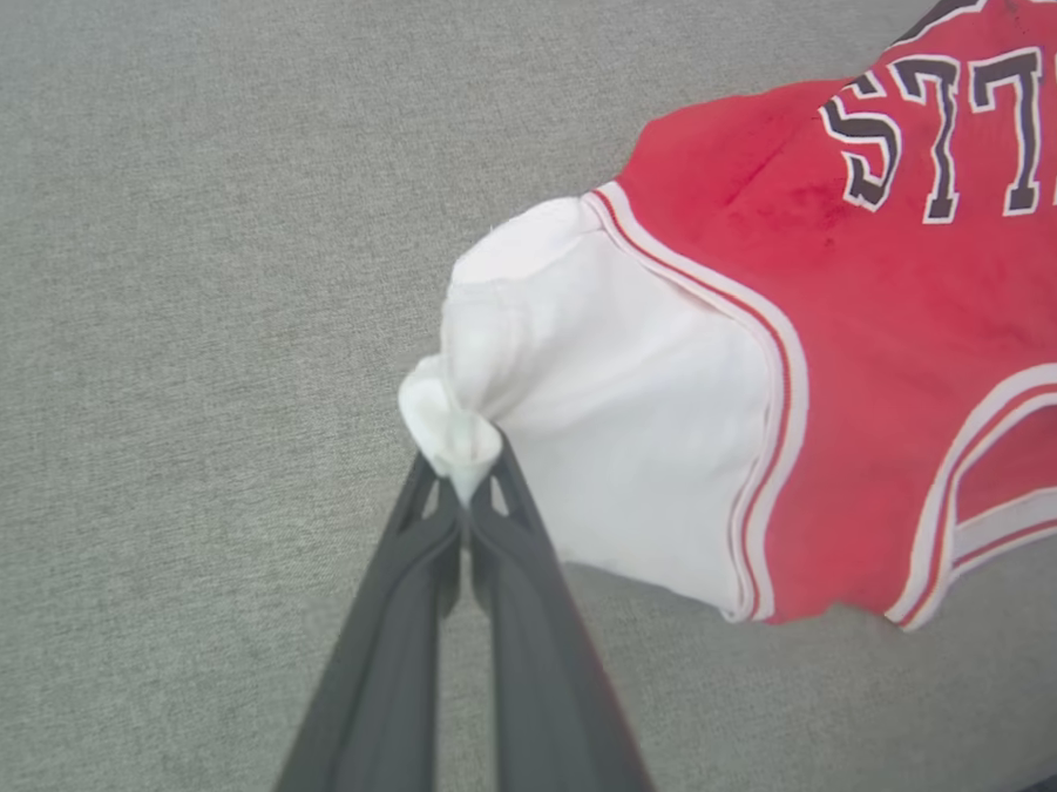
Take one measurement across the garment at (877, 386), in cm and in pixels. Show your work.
Actual span: about 20.3 cm
Edge pixels: (789, 85), (941, 602)
Apparent span = sqrt((941 - 789)^2 + (602 - 85)^2) = 539 px
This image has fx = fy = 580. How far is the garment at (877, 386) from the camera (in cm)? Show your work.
Depth = focal length * actual span / apparent span = 580 * 20.3 / 539 = 21.8 cm
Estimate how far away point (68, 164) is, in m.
0.240
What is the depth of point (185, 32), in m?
0.278
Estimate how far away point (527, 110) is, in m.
0.259
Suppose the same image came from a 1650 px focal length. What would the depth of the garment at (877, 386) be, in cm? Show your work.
Depth = focal length * actual span / apparent span = 1650 * 20.3 / 539 = 62.1 cm
